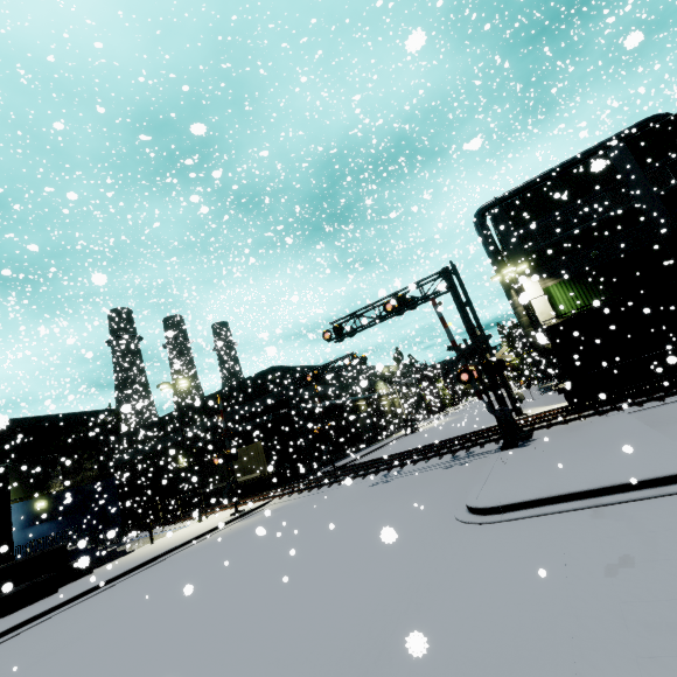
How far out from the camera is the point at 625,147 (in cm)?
2465

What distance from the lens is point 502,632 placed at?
5166 mm

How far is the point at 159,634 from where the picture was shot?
891cm

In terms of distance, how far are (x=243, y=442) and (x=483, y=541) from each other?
1340 inches

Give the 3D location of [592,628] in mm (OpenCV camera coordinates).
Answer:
(3089, 3539, 4715)

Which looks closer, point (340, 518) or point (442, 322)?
point (340, 518)

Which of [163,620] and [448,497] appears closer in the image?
[163,620]

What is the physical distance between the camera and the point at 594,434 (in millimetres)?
13962

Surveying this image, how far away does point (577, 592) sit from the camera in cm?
551

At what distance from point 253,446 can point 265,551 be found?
64.2 feet

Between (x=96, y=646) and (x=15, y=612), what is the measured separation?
9864 mm

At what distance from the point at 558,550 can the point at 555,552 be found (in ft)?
0.33

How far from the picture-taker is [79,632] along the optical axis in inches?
433

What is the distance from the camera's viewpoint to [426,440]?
34.7 m

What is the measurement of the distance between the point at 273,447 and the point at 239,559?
778 inches

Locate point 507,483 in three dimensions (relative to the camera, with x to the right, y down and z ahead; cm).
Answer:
(494, 427, 1119)

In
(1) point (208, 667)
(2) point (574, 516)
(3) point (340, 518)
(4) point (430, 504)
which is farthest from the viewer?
(3) point (340, 518)

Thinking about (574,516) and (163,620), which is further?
(163,620)

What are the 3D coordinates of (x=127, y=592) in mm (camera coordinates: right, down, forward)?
(-7772, 9356, 13859)

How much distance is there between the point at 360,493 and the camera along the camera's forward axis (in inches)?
744

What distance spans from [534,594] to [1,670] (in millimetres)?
13355

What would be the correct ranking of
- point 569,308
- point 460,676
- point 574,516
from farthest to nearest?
1. point 569,308
2. point 574,516
3. point 460,676

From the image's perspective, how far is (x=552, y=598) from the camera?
5.57m
